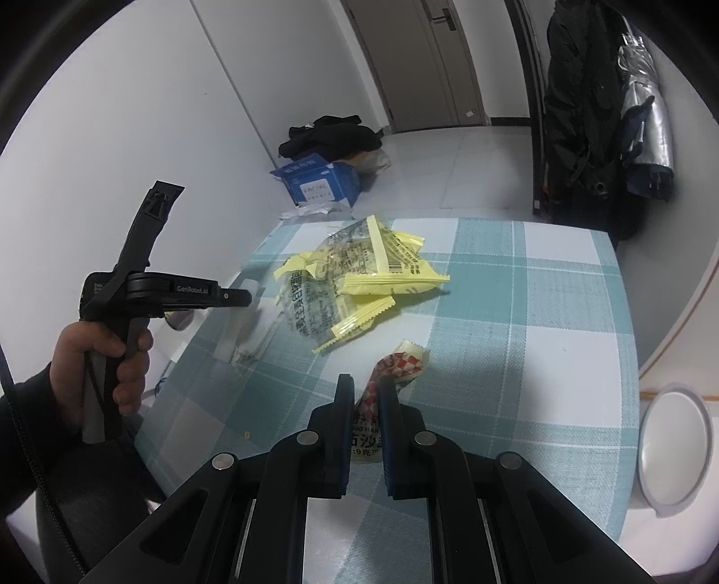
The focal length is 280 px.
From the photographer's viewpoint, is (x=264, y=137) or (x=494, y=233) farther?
(x=264, y=137)

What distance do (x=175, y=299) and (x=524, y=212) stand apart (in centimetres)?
111.4

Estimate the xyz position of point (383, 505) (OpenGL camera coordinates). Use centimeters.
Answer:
(1.0, -11.5, -13.5)

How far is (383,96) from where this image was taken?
1.86 metres

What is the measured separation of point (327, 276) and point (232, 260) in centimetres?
99.1

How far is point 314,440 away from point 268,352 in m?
0.18

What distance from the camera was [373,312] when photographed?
0.20m

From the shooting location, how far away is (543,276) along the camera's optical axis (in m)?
0.20

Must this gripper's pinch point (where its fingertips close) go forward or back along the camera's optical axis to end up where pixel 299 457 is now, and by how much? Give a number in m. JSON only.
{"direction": "back", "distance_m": 0.060}

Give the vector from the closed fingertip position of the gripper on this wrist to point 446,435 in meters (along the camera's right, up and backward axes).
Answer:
(0.047, -0.039, -0.022)

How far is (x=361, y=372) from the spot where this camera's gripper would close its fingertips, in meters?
0.07

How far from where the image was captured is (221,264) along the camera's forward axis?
1017 mm

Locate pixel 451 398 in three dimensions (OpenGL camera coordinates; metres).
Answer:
(0.054, -0.056, -0.165)

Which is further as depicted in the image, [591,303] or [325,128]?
[325,128]

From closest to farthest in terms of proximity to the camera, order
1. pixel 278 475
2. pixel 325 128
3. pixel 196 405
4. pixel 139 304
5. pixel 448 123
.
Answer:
pixel 278 475 → pixel 139 304 → pixel 196 405 → pixel 325 128 → pixel 448 123

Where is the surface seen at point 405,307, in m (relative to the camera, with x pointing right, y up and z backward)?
(0.031, 0.003, -0.226)

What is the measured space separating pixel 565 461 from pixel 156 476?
349 mm

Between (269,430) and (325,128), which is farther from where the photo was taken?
(325,128)

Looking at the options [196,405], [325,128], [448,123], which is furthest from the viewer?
[448,123]

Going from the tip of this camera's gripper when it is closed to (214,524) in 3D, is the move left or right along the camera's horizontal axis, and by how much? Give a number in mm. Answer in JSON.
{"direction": "left", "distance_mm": 36}

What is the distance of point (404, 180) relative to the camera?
53.24 inches

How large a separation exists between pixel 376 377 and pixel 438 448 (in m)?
0.06

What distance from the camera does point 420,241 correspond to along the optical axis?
27.0cm

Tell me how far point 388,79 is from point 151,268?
2247 mm

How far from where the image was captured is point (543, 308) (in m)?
0.18

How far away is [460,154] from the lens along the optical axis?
140.9 centimetres

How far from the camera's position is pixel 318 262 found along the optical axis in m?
0.26
